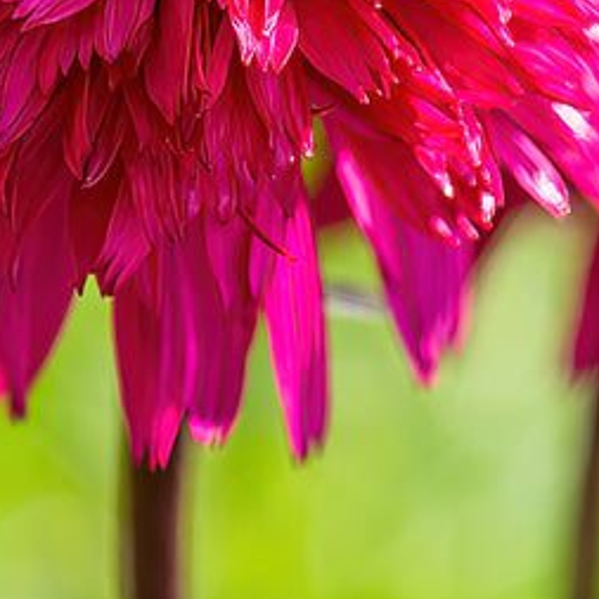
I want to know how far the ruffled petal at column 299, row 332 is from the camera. Depth: 19.0 cm.
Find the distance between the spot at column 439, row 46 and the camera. I'd estimate 18.5 cm.
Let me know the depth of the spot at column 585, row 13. 18.3 cm.
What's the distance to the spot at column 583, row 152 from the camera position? 18.9 cm or so.
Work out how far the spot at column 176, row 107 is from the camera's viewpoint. Close to 17.9 cm.
